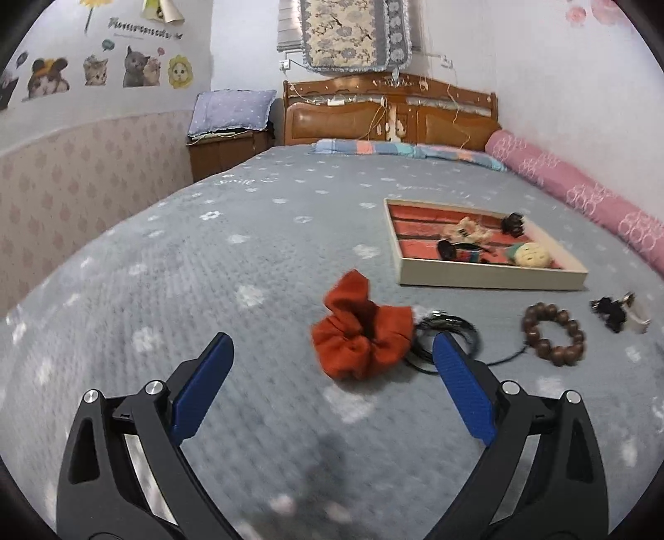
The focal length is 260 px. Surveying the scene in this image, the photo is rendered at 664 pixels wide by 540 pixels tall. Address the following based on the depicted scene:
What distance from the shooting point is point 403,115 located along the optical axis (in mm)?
1668

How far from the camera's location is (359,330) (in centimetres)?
19.8

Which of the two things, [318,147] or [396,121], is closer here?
[318,147]

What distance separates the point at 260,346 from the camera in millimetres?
209

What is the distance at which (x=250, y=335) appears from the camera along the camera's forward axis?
8.63 inches

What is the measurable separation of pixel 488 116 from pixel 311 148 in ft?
5.038

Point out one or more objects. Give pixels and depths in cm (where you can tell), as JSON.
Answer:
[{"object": "wooden tray", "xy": [490, 279], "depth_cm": 27.5}, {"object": "wooden headboard", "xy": [390, 112], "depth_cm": 167.1}, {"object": "orange scrunchie", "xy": [361, 328], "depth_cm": 20.1}, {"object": "black scrunchie", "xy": [608, 314]}, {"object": "brown bead bracelet", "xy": [554, 339]}, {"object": "wooden nightstand", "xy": [224, 150], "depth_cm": 166.2}]

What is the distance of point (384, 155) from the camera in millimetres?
1410

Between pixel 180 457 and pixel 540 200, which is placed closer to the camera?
pixel 180 457

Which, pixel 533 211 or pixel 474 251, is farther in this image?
pixel 533 211

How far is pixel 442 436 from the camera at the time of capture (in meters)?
0.135

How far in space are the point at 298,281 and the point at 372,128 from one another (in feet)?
5.819

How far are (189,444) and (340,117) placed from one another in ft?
6.613

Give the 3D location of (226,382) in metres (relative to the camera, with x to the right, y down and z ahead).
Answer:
(-0.082, 0.091, 0.171)

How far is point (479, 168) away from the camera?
1.273 m

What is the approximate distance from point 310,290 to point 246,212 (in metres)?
0.302

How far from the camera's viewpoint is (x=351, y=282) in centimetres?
20.8

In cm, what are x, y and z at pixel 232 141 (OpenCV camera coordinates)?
(-73.2, -89.8, 162.8)
